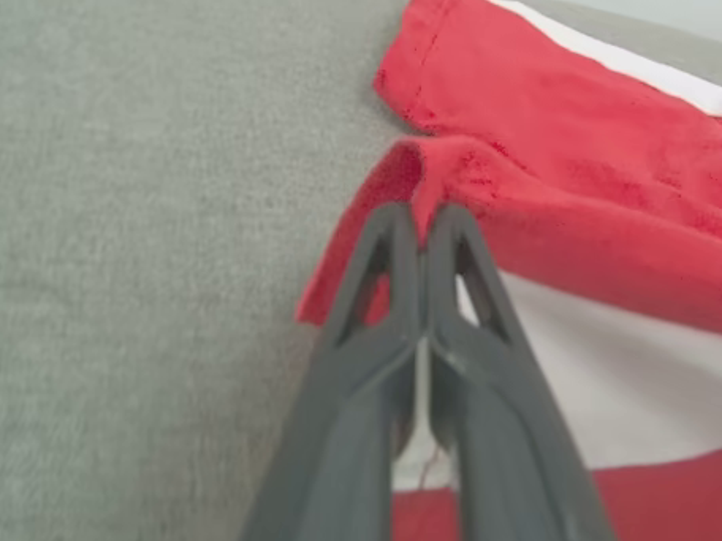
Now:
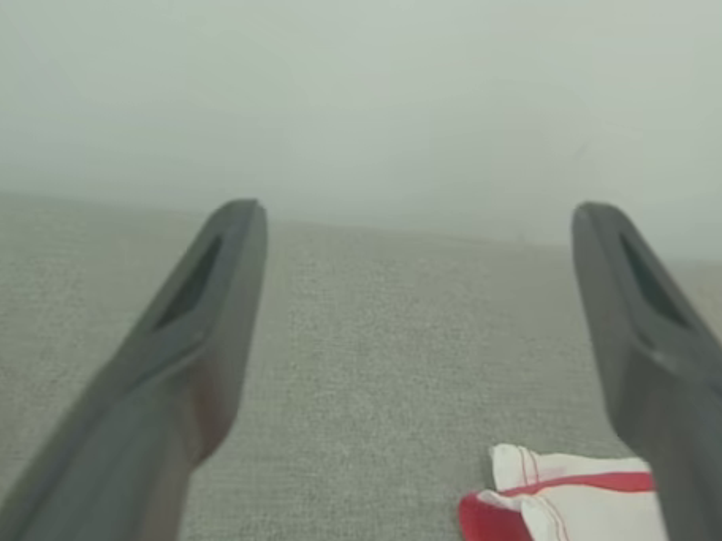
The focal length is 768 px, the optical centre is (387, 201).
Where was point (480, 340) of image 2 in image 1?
[231, 2]
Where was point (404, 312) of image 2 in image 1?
out of view
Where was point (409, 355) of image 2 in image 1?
[133, 0]
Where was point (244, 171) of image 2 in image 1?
out of view
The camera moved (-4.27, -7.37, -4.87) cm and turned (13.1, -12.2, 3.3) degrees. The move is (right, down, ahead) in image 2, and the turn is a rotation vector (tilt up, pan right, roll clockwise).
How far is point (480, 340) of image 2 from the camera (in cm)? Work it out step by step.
Same point in image 1: (231, 2)
Lens distortion: small
With the camera's turn undone = (231, 2) rotated by (-13.1, 12.2, -3.3) degrees = (394, 189)
Parallax in y = 189 - 340 = -151 px
Pixels from centre = 189 - 201 = -12 px
Depth = (focal length * move down - pixels from centre * move ahead) / parallax = (768 * (-7.37) - (-12) * (-4.87)) / (-151) = (-5660.16 - 58.44) / (-151) = -5718.6 / (-151) = 37.9 cm
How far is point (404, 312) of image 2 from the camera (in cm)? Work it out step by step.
Same point in image 1: out of view, so can't triangulate
Depth ≈ 38.0 cm
